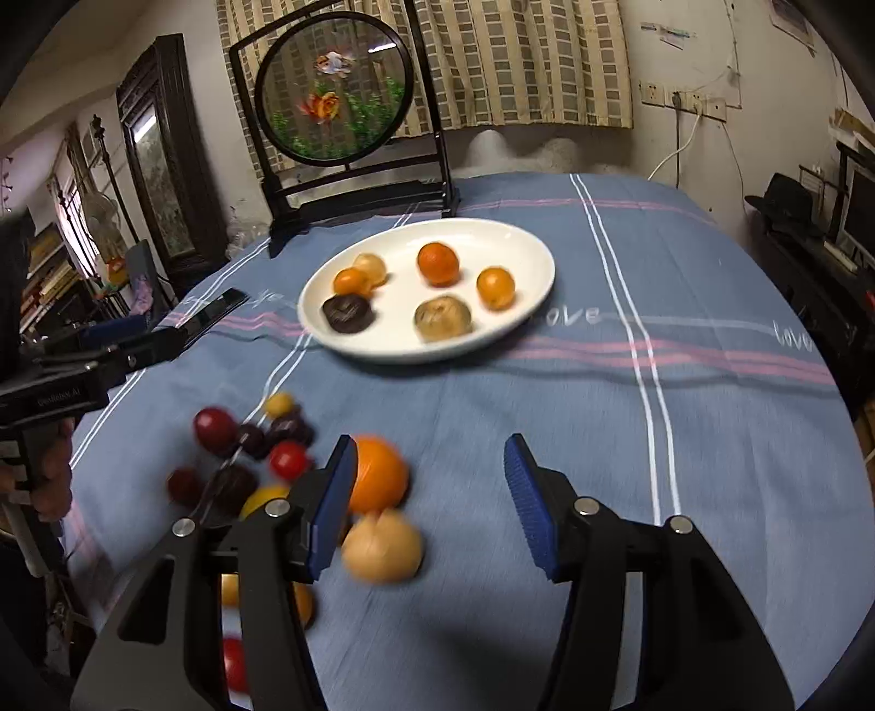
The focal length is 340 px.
Prompt: Which direction, right or left, would a robot push the black stand located at (290,220) to get it to the smooth orange fruit located at (436,260)?
Response: right

Prompt: What vertical direction in the picture is the large orange located at (381,479) from the smooth orange fruit located at (436,260), up or down?
Response: down

Prompt: To head to the white oval plate located at (481,243), should the large orange located at (381,479) move down or up in the image?
Response: up

Prompt: The white oval plate located at (481,243) doesn't move. Which way, right or left, does the black stand located at (290,220) need to travel in the image to reach it?
Response: right

Prompt: How far should the black stand located at (290,220) move left/right, up/down and forward/back, in the camera's frame, to reach where the large orange located at (381,479) is? (Unit: centimetres)
Response: right by 26.0, down by 33.7, back by 42.6

